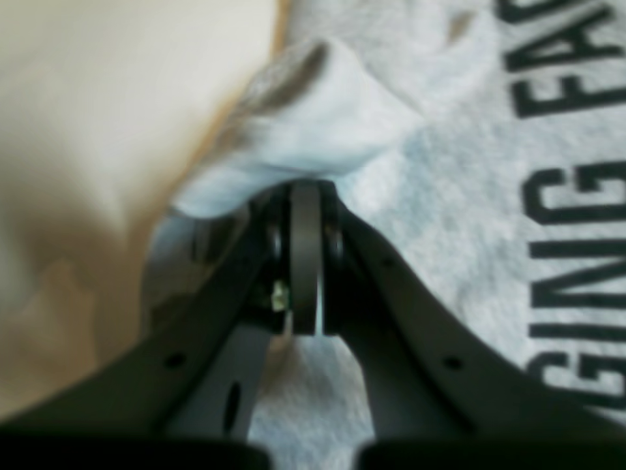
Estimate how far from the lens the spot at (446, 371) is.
The camera is 5.5 centimeters from the spot at (446, 371).
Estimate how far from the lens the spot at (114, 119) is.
The camera is 18.0 centimeters from the spot at (114, 119).
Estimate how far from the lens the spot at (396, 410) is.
The camera is 7.1 centimeters from the spot at (396, 410).
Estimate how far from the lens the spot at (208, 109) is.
The camera is 17.6 centimeters from the spot at (208, 109).
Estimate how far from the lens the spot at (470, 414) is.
The camera is 4.7 centimeters from the spot at (470, 414).
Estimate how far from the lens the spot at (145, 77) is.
The camera is 17.9 centimeters from the spot at (145, 77).
